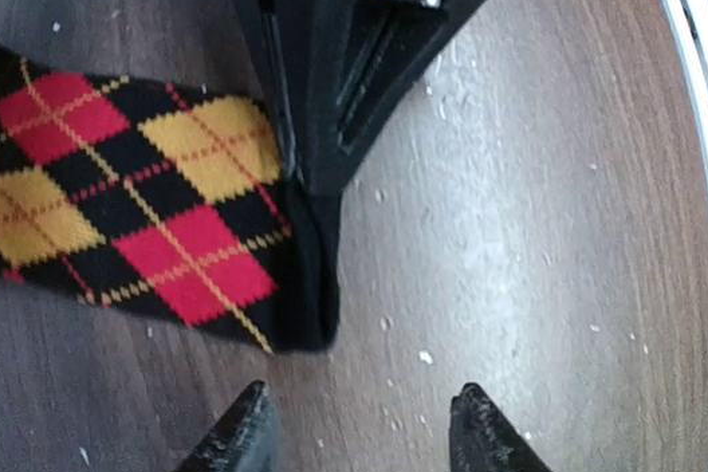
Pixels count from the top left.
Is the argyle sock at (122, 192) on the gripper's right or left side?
Left, I think.
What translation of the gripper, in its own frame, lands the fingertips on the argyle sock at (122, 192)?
Shift 78 millimeters left, 26 millimeters up and 54 millimeters forward.
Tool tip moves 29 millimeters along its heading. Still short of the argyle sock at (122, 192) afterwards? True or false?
True.
